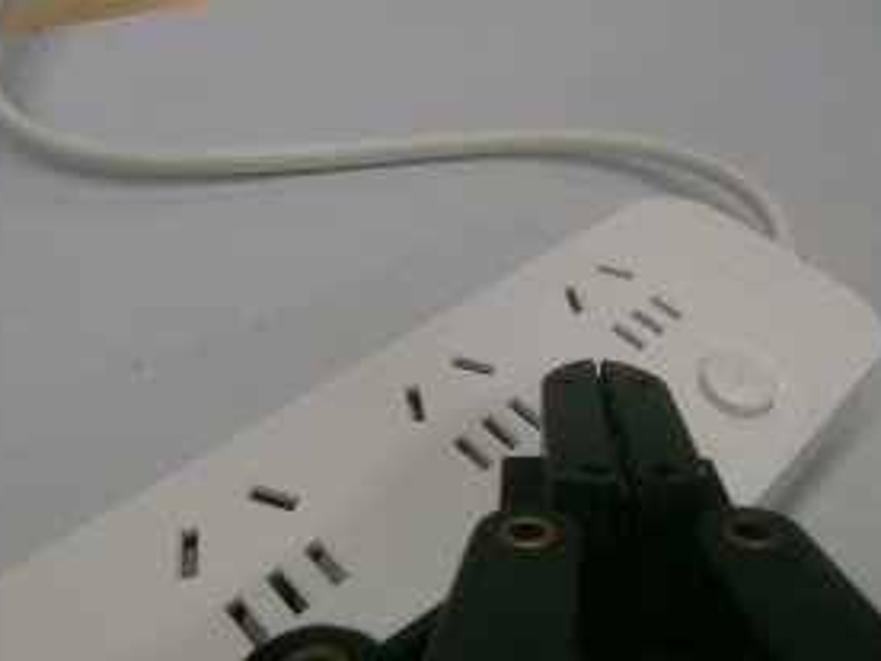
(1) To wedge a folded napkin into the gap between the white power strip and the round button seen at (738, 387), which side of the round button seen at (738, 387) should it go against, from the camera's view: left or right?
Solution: left
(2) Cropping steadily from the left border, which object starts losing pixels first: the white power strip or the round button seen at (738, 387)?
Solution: the white power strip
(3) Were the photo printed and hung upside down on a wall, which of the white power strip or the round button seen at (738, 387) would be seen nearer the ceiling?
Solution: the white power strip
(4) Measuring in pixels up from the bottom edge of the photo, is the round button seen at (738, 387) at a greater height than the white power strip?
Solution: yes
